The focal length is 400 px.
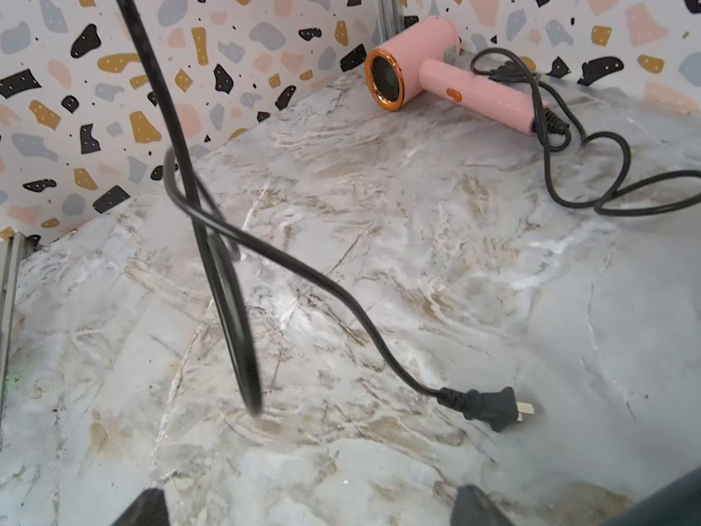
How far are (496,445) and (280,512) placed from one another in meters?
0.146

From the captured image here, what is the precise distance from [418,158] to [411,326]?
0.221m

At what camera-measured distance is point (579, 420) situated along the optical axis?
258 mm

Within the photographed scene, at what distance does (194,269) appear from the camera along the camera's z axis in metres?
0.434

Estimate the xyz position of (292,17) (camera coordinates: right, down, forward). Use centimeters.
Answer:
(-10.1, -37.9, 67.0)

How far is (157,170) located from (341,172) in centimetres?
36.9

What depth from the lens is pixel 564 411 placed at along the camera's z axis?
263 millimetres

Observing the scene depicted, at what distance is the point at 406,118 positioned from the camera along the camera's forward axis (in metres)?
0.539

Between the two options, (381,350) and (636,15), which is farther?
(636,15)

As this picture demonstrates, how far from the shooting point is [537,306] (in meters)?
0.316

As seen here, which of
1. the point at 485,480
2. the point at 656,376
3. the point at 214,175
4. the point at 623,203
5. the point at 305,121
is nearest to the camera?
the point at 485,480

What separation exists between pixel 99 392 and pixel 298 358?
0.199m

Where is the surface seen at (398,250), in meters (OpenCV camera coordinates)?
(0.043, -0.011, 0.385)

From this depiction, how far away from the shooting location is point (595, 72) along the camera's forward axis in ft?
1.684

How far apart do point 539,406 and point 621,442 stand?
4.4 cm

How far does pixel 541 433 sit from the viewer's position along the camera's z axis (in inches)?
10.09

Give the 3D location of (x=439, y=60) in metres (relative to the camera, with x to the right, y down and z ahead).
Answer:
(0.106, -0.234, 0.519)

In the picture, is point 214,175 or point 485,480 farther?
point 214,175

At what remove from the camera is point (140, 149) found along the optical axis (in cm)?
63.3

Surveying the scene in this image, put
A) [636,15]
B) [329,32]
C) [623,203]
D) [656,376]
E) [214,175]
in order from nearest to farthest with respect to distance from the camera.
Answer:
[656,376]
[623,203]
[636,15]
[214,175]
[329,32]

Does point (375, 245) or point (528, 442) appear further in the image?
point (375, 245)

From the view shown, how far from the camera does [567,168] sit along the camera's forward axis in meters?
0.410

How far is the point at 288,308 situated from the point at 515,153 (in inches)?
11.19
